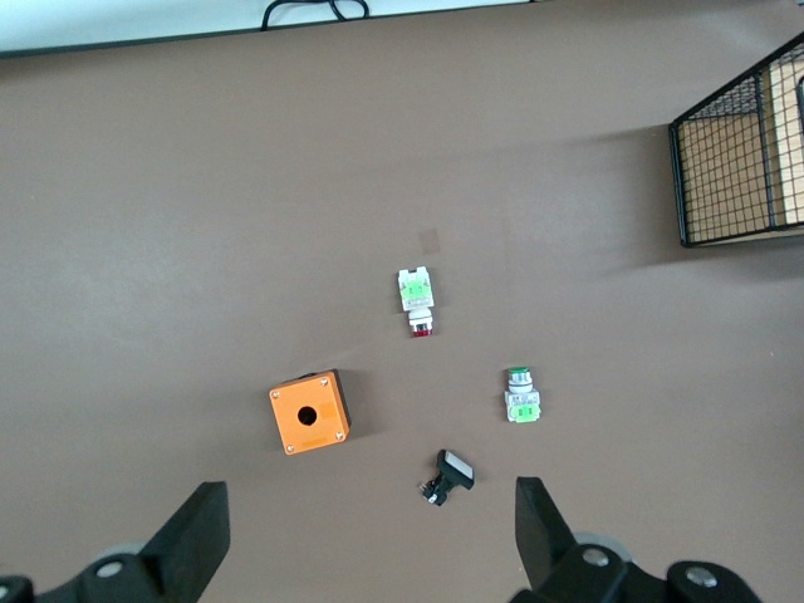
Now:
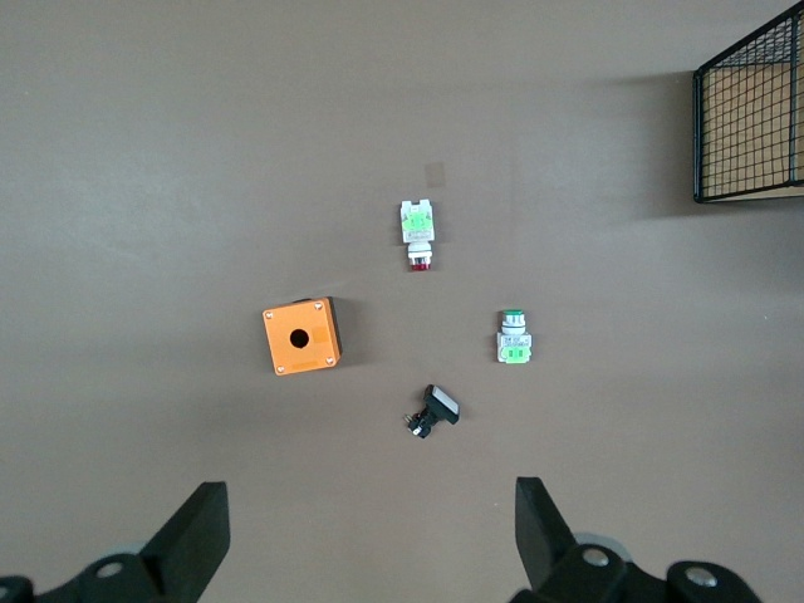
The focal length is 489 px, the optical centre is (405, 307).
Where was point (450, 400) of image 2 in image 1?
[463, 464]
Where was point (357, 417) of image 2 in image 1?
[371, 489]
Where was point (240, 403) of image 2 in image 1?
[251, 485]
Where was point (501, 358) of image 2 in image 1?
[511, 417]
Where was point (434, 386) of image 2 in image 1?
[446, 451]
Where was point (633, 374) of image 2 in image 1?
[646, 423]
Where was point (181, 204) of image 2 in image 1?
[183, 290]
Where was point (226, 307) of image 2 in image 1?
[232, 387]
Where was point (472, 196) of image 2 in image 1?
[467, 260]
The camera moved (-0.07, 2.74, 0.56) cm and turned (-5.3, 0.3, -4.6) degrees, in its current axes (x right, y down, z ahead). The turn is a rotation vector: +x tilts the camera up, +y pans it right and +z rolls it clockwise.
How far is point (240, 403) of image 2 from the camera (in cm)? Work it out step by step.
Match in image 1: (251, 485)
Lens distortion: small
With the camera's turn undone = (251, 485) rotated by (5.3, -0.3, 4.6) degrees = (241, 423)
Parallax in y = 423 - 403 = 20 px
Pixels from centre = 423 - 307 = 116 px
Depth = (focal length * move down - pixels from centre * move ahead) / parallax = (489 * 2.74 - 116 * 0.56) / 20 = (1339.86 - 64.96) / 20 = 1274.9 / 20 = 63.7 cm
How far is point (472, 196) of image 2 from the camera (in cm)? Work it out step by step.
Match in image 1: (467, 260)
Lens distortion: small
With the camera's turn undone = (467, 260) rotated by (5.3, -0.3, 4.6) degrees = (471, 219)
Parallax in y = 219 - 196 = 23 px
Pixels from centre = 219 - 307 = -88 px
Depth = (focal length * move down - pixels from centre * move ahead) / parallax = (489 * 2.74 - (-88) * 0.56) / 23 = (1339.86 - (-49.28)) / 23 = 1389.14 / 23 = 60.4 cm
